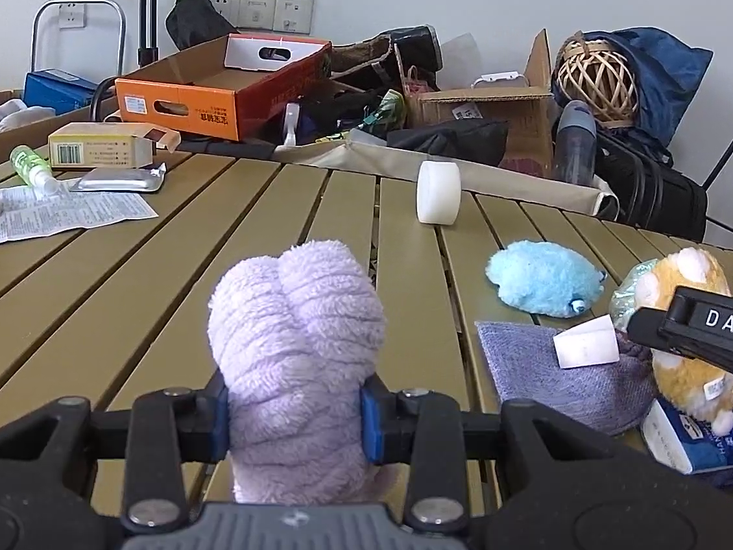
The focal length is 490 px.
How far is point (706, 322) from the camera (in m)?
0.151
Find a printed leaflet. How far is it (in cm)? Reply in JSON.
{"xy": [42, 214], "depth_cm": 40.2}
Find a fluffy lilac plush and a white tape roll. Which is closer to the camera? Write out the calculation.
Fluffy lilac plush: at (298, 337), depth ≈ 12.3 cm
White tape roll: at (439, 193), depth ≈ 42.8 cm
Depths: 12.3 < 42.8
Closer to the camera: fluffy lilac plush
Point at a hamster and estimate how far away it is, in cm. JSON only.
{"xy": [691, 376], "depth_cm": 16.4}
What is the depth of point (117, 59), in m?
1.112
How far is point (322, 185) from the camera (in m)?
0.549
